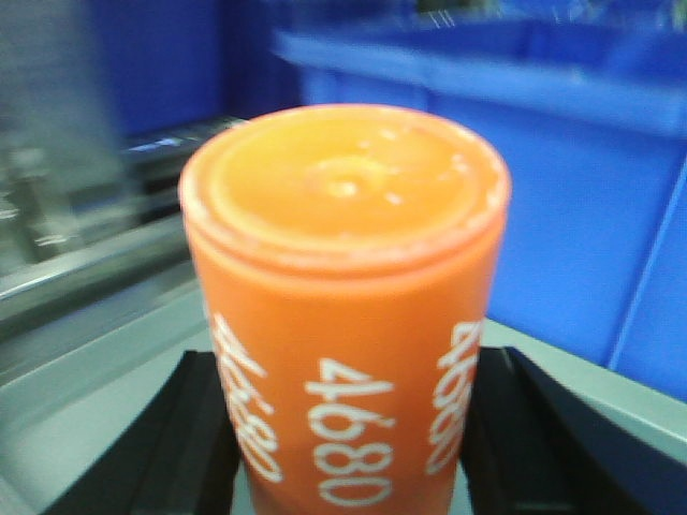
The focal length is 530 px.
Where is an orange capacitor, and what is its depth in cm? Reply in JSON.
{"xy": [344, 269], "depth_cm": 6.1}
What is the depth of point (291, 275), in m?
0.062
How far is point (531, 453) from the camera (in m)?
0.093
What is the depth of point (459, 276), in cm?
6.6
